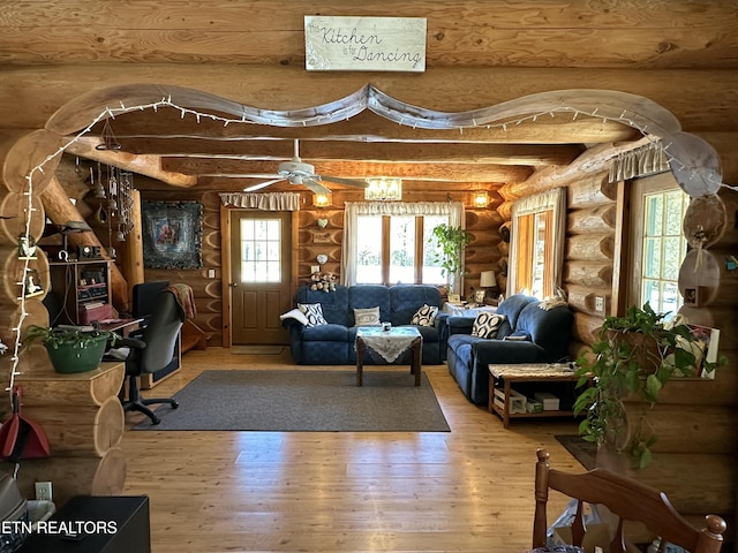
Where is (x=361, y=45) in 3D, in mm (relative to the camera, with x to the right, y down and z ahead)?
(-31, -970, 1880)

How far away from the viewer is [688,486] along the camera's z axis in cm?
202

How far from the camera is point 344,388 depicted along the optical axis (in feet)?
15.8

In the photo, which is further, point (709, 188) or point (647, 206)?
point (647, 206)

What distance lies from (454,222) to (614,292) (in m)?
3.29

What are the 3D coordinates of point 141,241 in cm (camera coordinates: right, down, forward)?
(-299, -46, 588)

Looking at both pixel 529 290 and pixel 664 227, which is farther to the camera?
pixel 529 290

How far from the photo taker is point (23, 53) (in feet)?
6.30

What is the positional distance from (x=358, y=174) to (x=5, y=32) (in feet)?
13.9

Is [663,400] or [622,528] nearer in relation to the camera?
[622,528]

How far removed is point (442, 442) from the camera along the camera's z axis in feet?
11.5

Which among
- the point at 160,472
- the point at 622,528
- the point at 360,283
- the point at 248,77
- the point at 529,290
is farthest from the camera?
the point at 360,283

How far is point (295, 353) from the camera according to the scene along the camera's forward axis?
5.91 meters

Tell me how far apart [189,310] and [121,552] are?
2708 millimetres

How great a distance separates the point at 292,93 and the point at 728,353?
2.25 metres

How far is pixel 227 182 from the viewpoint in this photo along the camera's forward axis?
6641 millimetres

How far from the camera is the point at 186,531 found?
2.38m

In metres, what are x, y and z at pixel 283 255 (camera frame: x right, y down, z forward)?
(-1.32, -0.33, 6.89)

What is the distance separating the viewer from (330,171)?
19.2ft

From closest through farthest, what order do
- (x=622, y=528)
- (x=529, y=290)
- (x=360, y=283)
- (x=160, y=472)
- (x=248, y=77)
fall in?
(x=622, y=528) < (x=248, y=77) < (x=160, y=472) < (x=529, y=290) < (x=360, y=283)

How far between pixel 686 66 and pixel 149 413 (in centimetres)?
429

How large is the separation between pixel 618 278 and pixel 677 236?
0.62m

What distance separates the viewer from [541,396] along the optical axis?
13.1 feet
